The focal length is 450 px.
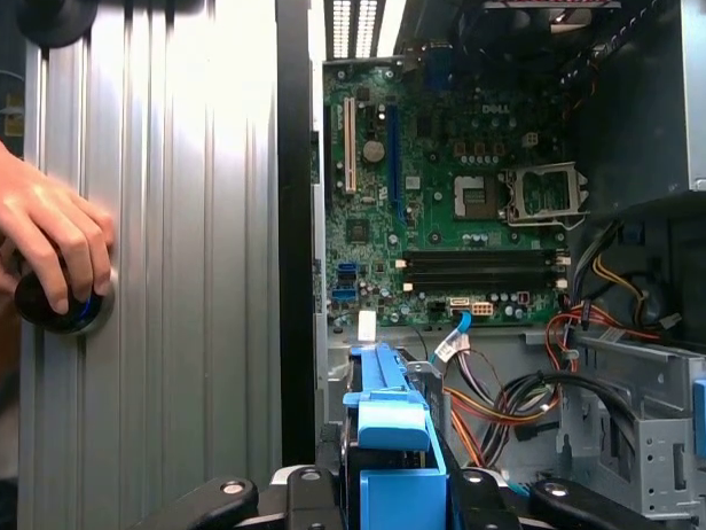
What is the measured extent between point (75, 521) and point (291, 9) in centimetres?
47.4

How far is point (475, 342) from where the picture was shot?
0.430 meters

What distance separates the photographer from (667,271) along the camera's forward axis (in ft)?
1.422

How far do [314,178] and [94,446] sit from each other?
1.142 ft

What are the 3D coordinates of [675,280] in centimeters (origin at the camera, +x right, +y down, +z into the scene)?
(30.9, 1.5, 43.0)

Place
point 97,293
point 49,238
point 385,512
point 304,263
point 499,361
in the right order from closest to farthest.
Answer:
point 385,512
point 304,263
point 49,238
point 97,293
point 499,361

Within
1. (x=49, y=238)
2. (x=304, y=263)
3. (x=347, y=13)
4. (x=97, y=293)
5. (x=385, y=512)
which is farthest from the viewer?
(x=97, y=293)

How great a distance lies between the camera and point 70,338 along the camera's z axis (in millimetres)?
423

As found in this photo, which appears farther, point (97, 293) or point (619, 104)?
point (97, 293)

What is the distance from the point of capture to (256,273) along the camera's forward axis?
434mm

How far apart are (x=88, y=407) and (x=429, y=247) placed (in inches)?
13.92

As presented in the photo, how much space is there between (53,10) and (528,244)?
1.634 ft

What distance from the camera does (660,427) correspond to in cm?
27.4

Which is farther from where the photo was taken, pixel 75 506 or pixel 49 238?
pixel 75 506

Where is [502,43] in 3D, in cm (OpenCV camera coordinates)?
(11.2, -16.6, 33.9)

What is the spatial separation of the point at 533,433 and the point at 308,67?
14.79 inches

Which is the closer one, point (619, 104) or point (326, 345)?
point (326, 345)

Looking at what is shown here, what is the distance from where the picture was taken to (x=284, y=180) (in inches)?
10.30

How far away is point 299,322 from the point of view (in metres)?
0.258

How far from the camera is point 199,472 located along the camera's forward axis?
0.424 m

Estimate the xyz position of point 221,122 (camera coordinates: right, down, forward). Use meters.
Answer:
(-0.127, -0.138, 0.438)

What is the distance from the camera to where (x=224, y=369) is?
0.429 m

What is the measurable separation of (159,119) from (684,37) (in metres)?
0.425
